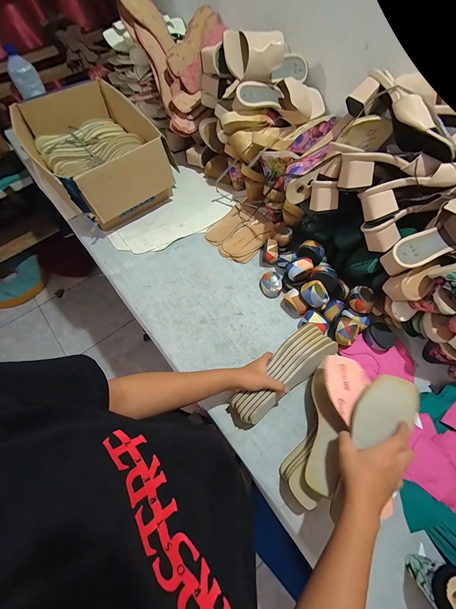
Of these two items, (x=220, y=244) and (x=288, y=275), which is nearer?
(x=288, y=275)

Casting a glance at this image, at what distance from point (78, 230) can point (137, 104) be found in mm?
504

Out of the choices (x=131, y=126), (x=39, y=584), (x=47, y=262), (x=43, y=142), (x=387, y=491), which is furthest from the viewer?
(x=47, y=262)

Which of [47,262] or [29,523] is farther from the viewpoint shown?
[47,262]

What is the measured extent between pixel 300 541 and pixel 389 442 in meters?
0.248

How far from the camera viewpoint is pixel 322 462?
0.425m

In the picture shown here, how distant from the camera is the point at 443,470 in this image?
0.477 m

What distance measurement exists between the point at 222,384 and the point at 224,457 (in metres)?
0.128

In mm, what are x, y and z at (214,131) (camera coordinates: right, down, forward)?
(-36, -474, 695)

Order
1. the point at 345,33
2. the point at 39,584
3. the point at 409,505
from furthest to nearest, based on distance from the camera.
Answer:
the point at 345,33 → the point at 409,505 → the point at 39,584

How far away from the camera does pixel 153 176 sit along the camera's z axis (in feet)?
2.278

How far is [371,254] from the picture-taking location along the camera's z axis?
0.543 meters

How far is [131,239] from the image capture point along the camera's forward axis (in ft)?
2.323

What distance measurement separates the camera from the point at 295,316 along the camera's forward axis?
62.7 cm

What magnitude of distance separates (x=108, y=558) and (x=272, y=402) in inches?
16.47

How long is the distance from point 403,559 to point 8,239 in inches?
71.43

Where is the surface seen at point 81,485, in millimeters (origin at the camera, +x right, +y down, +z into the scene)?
(-94, 116, 162)

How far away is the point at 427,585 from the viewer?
0.380 m

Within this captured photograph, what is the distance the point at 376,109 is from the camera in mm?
512

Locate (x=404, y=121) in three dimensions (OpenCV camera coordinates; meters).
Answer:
(0.304, -0.315, 0.437)

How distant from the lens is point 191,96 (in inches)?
27.67

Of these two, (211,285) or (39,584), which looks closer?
(39,584)

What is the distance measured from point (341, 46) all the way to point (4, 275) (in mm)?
1764
